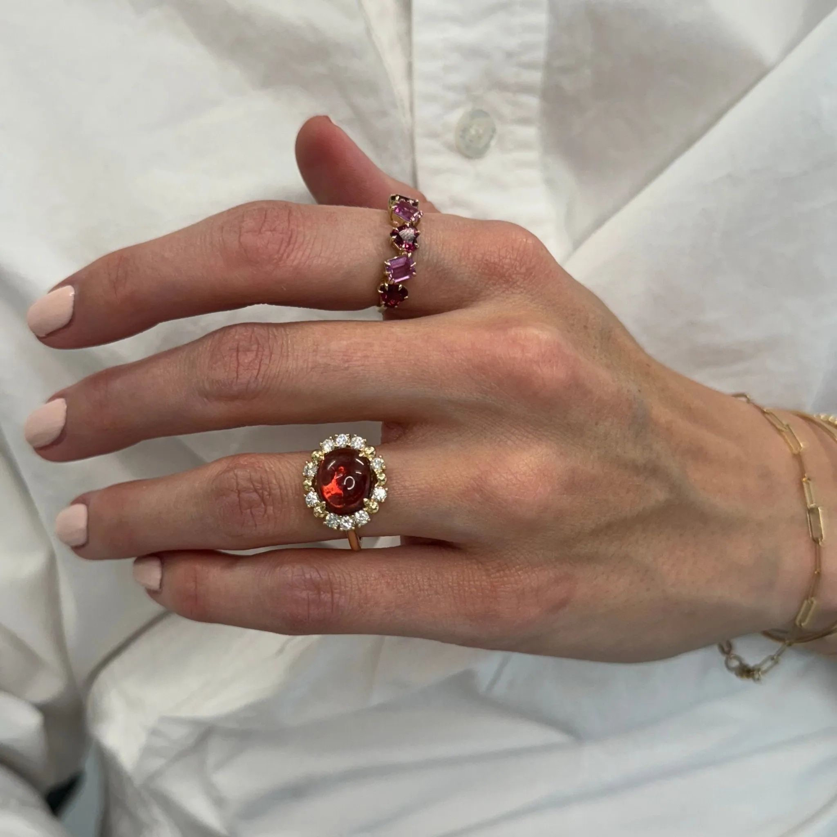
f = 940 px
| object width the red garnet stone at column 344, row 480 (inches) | 0.4 |
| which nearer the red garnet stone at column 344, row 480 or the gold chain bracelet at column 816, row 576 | red garnet stone |
